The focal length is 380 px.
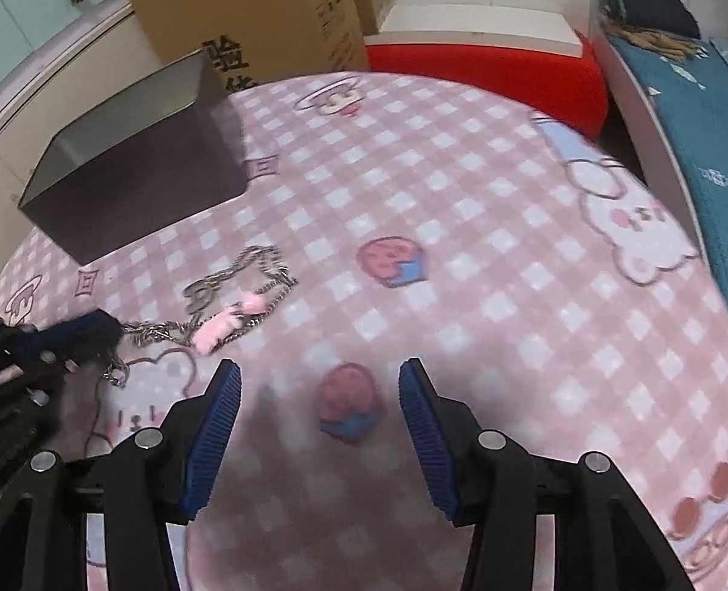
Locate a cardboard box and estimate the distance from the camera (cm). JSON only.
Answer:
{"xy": [253, 11], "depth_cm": 59.0}

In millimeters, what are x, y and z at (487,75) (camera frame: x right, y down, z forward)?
(392, -653, 951)

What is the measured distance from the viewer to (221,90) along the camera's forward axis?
0.212 meters

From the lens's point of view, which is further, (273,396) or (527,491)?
(273,396)

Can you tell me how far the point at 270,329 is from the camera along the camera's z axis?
16.4 centimetres

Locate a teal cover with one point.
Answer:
(714, 140)

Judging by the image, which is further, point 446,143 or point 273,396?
point 446,143

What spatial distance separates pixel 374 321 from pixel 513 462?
9.3cm

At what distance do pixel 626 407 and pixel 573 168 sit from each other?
13.0 centimetres

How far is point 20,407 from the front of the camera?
3.76 inches

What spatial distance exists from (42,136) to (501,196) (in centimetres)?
84.5

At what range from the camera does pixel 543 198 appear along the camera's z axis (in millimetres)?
173

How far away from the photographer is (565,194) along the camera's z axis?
0.563 feet

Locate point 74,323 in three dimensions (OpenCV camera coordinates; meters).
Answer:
(-0.148, 0.017, 0.152)

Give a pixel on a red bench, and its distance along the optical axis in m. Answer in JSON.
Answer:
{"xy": [491, 61], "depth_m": 0.904}

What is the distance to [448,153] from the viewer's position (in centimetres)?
19.8

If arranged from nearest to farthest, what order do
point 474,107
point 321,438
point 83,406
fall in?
point 321,438 < point 83,406 < point 474,107

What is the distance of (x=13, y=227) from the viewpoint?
496 mm

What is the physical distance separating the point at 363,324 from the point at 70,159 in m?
0.266

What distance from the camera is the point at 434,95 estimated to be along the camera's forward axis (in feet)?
0.748
